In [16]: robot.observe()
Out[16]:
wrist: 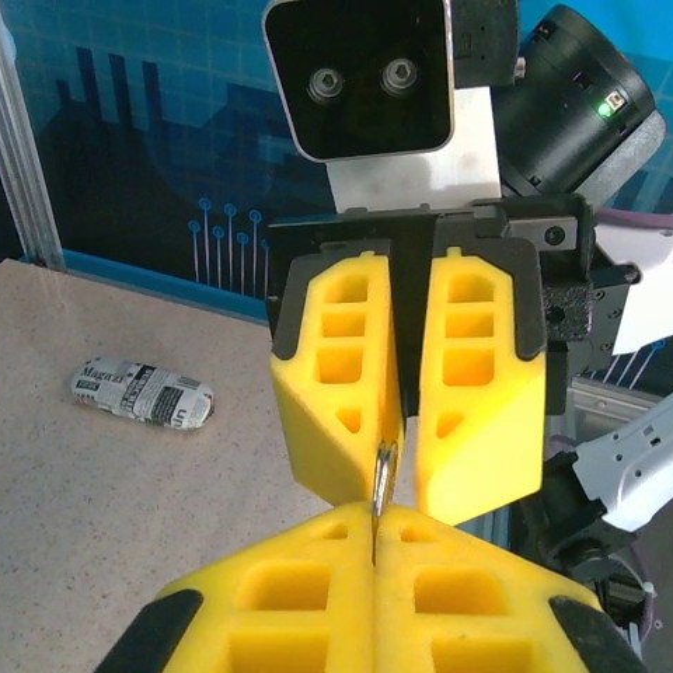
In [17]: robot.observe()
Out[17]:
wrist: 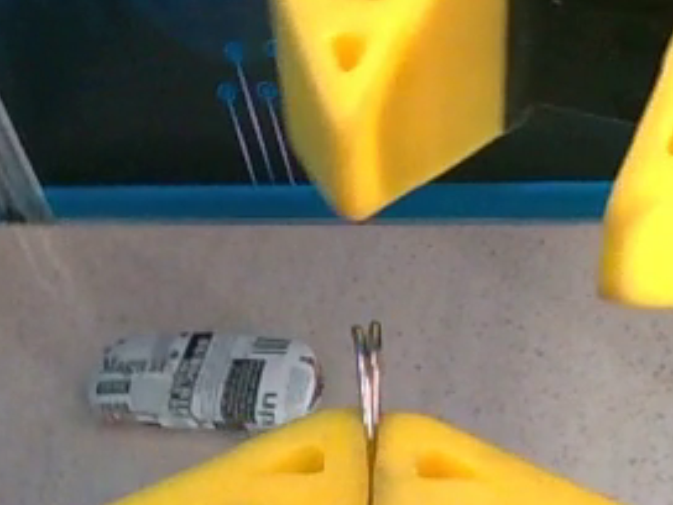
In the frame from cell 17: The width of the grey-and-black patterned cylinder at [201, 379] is 0.064m.
